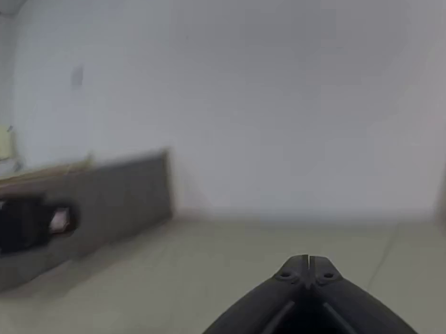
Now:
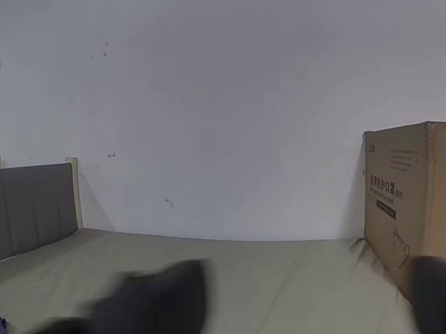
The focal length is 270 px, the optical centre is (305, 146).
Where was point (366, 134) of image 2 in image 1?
out of view
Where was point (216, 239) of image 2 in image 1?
[312, 215]
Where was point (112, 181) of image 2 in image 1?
[207, 165]
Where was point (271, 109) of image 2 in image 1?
[361, 83]
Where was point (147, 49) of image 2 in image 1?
[227, 36]
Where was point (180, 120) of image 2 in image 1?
[270, 101]
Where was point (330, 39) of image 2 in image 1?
[412, 5]
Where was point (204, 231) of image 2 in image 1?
[300, 207]
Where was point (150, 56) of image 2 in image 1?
[231, 43]
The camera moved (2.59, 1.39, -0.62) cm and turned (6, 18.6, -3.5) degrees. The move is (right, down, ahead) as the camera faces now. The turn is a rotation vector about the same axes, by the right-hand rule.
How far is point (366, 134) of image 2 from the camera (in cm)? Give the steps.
Match in image 1: out of view, so can't triangulate
Depth by eye ≈ 121.9 cm
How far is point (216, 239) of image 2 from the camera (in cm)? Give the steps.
Match in image 1: (312, 215)
Lens distortion: too large to triangulate
Depth by eye ≈ 117.1 cm
